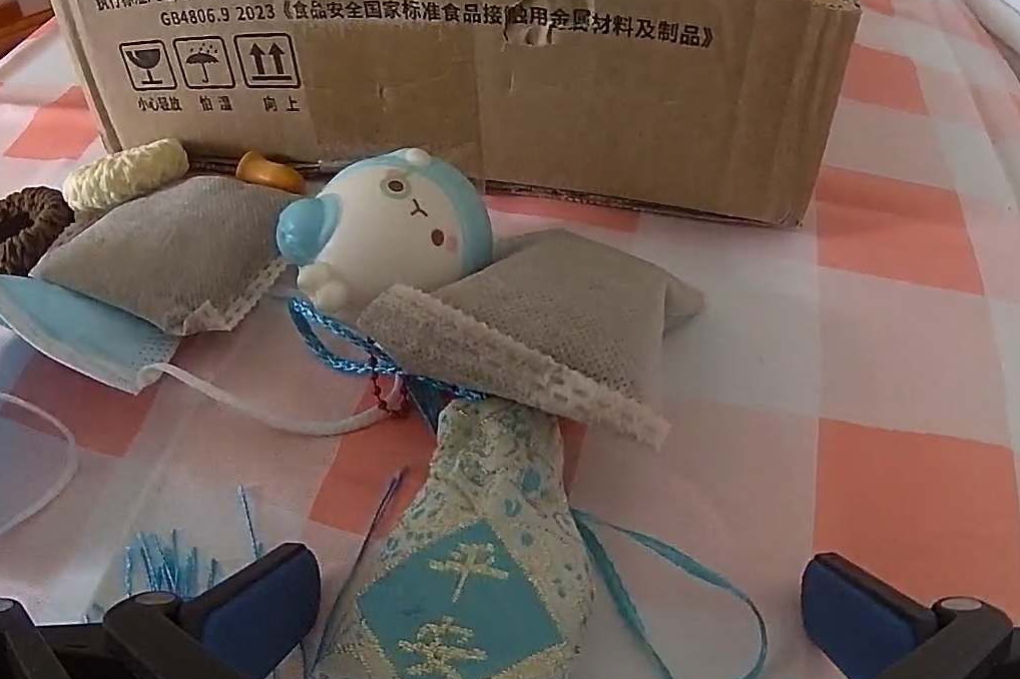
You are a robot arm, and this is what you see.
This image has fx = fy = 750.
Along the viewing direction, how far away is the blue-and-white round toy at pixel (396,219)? 0.159 m
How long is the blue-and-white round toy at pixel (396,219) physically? 0.049 m
